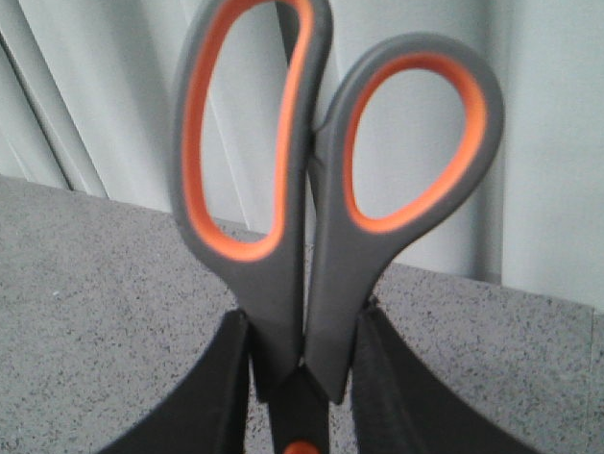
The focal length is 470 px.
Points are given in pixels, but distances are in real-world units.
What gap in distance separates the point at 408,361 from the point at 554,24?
0.24m

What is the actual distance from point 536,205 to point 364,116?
13.1 centimetres

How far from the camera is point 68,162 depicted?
550 mm

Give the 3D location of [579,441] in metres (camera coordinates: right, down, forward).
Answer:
(0.150, 0.116, 0.257)

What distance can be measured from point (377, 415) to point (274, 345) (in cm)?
3.4

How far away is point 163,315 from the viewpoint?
1.232ft

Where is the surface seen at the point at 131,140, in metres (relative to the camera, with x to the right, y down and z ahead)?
(-0.170, -0.085, 0.468)

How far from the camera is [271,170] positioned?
40.3 centimetres

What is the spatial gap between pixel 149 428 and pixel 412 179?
31.1cm

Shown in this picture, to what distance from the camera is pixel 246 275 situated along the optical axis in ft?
0.35

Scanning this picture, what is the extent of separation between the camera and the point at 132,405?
0.31m

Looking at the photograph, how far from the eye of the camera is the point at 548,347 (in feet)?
1.01

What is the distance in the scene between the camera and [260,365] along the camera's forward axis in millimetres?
112

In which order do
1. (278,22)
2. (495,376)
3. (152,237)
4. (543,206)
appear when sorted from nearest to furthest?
(495,376), (543,206), (278,22), (152,237)

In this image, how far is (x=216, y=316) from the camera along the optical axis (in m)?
0.37

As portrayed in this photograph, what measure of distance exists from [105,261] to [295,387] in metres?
0.38

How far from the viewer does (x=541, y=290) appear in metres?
0.35

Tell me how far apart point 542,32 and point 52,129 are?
1.624ft

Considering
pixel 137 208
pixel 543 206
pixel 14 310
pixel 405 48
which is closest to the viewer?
pixel 405 48

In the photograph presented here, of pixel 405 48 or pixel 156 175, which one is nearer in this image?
pixel 405 48

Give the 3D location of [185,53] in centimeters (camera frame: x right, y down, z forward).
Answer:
(-2.7, -4.1, 11.1)

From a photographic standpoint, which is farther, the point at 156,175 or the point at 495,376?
the point at 156,175

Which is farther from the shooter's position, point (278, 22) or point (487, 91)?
point (278, 22)
